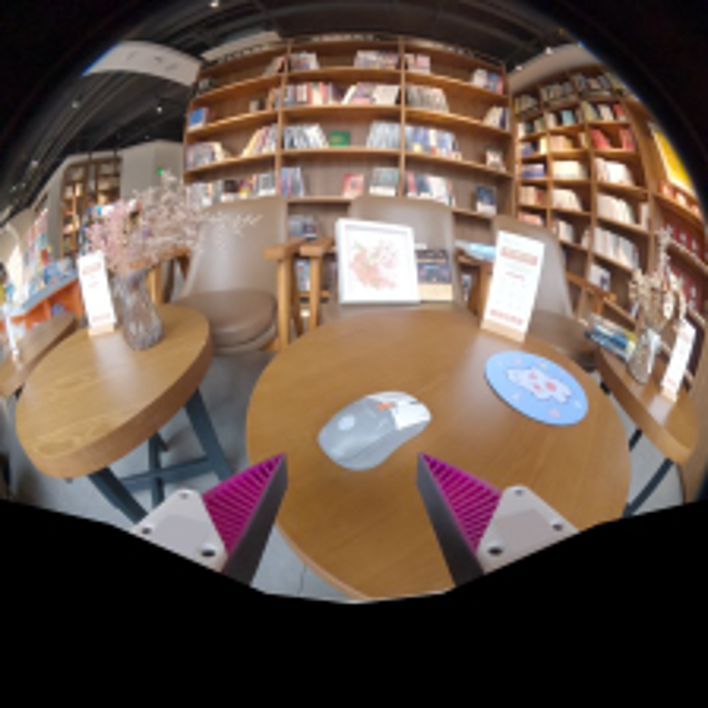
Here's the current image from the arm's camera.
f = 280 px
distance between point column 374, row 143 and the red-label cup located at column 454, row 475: no red-label cup visible
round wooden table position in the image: column 333, row 507
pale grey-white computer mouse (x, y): column 374, row 418
